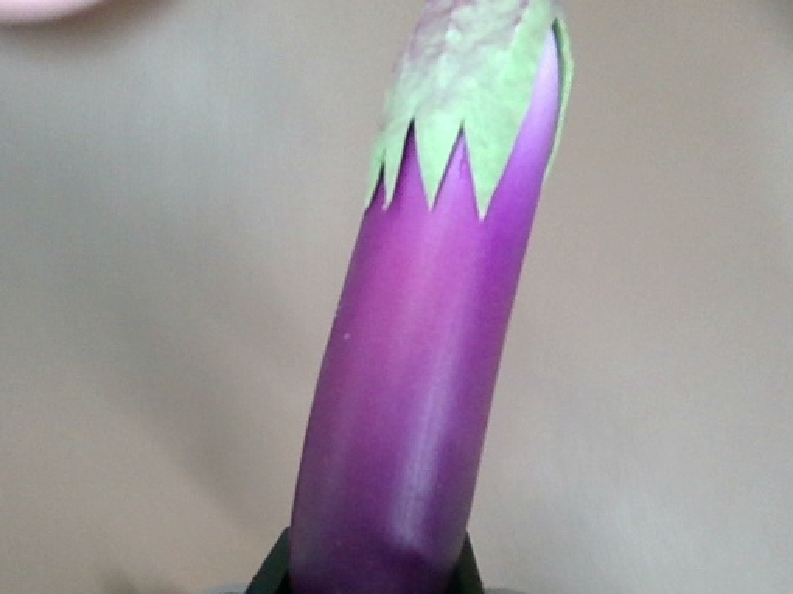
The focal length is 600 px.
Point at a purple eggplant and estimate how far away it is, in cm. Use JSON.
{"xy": [481, 87], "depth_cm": 10.7}
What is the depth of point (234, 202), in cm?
34.0
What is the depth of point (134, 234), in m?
0.338
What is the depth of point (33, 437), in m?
0.340
